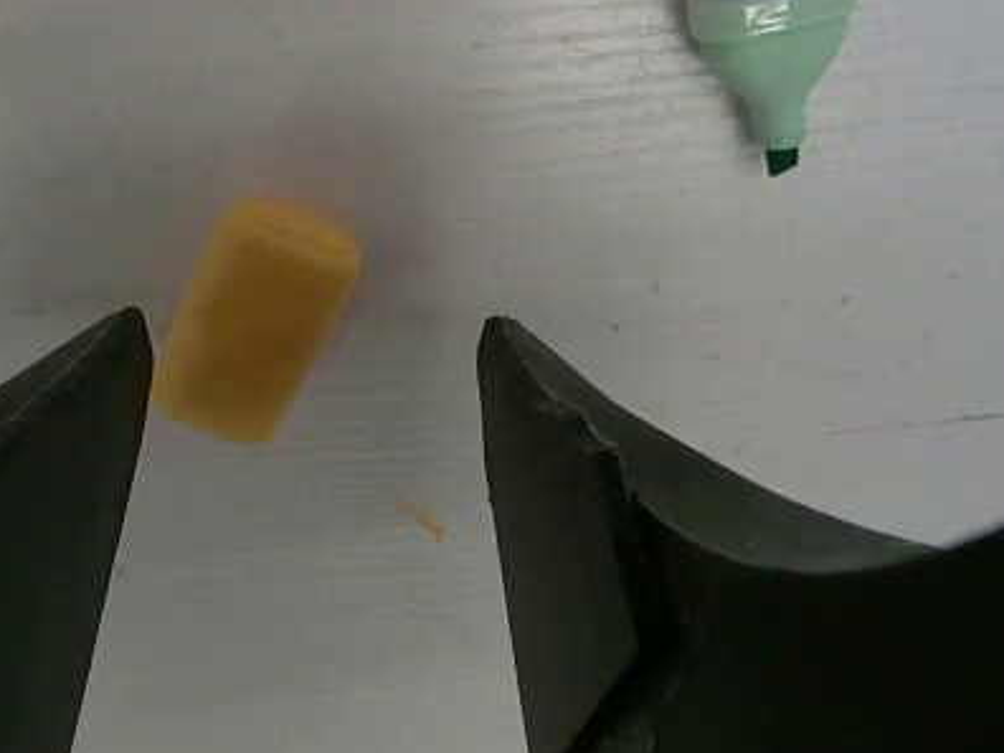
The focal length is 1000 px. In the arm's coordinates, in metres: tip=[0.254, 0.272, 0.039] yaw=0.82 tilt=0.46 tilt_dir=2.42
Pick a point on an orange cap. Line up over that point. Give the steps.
Orange cap: pixel (254, 318)
Spot straight below the gripper: (317, 311)
Error right in the picture ≈ -0.010 m
Error up in the picture ≈ -0.001 m
Picture right, in the arm's axes = (cos(yaw), sin(yaw)) = (cos(0.82), sin(0.82)) = (0.682, 0.731)
Picture up, in the arm's axes = (-sin(yaw), cos(yaw)) = (-0.731, 0.682)
Move = error right × picture right + error up × picture up = -0.010 × (0.682, 0.731) + (-0.001) × (-0.731, 0.682) = (-0.006, -0.008) m
Target = tip + move = (0.254, 0.272) + (-0.006, -0.008) = (0.248, 0.264) m
Distance to move = √((-0.006)² + (-0.008)²) = 0.010 m
Lined up before moving (within 0.02 m)? 0.010 < 0.02, so yes
